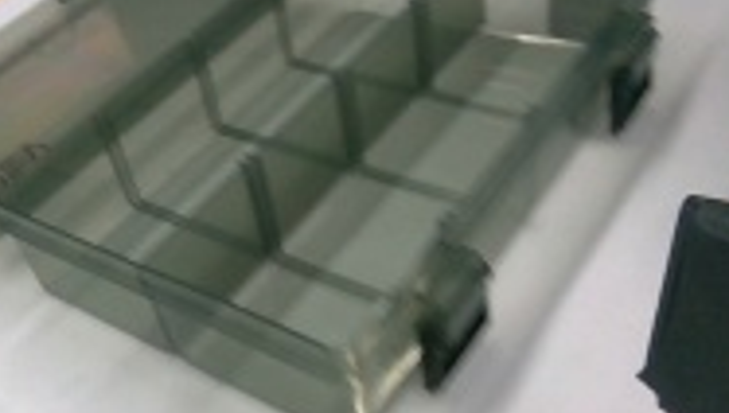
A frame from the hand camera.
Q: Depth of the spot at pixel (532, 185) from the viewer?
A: Approximately 0.263 m.
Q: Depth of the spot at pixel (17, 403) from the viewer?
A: Approximately 0.235 m.
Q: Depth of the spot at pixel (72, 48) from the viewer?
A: Approximately 0.384 m.
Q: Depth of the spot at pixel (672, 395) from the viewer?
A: Approximately 0.101 m.
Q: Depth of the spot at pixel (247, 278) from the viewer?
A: Approximately 0.259 m.
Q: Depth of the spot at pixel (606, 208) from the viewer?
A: Approximately 0.274 m.
